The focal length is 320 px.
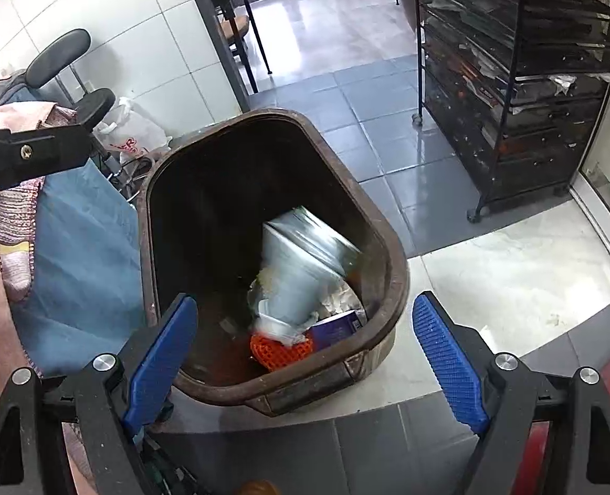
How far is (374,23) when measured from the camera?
197.7 cm

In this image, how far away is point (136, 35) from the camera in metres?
0.924

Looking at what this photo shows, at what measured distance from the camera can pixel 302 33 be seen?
2.111 metres

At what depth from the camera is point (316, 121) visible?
1183 mm

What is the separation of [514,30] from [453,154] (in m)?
0.570

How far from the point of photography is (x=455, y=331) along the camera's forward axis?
0.092 metres

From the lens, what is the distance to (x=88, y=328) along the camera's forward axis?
247 mm

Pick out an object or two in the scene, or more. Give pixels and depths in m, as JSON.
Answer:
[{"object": "blue box", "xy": [337, 328], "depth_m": 0.416}]

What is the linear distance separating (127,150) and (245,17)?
3.247ft

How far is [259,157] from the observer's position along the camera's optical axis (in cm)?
40.7

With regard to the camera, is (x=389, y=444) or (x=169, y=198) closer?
(x=169, y=198)

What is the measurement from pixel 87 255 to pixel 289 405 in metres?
0.282

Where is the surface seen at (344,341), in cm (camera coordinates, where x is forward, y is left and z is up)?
(20.6, -2.6, -6.2)

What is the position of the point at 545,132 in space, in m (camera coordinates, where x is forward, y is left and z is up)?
(0.546, -0.547, 0.244)

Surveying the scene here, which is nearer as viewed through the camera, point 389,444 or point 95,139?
point 389,444

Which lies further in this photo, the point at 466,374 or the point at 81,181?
the point at 81,181

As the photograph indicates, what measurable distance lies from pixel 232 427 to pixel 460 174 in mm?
938

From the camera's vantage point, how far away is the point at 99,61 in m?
0.956
